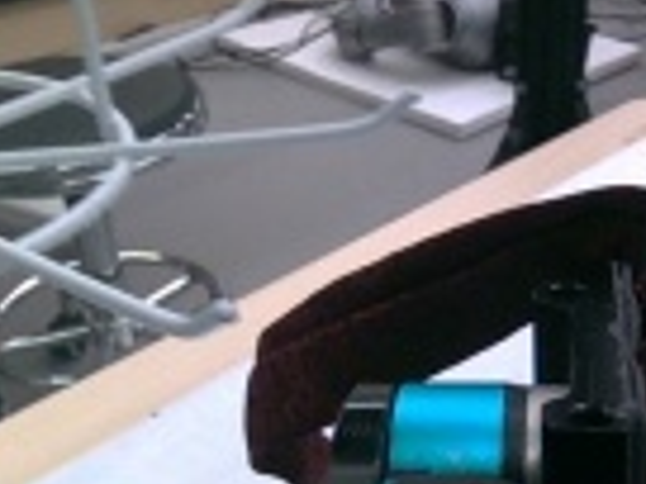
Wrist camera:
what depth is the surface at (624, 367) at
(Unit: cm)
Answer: That's 8.5 cm.
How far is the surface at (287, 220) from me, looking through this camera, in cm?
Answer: Maybe 201.2 cm.
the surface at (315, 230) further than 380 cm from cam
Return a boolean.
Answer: false
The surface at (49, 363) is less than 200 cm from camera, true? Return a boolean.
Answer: true
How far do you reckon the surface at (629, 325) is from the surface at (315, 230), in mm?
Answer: Straight line: 1889 mm.
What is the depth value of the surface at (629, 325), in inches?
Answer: Close to 3.7 in.
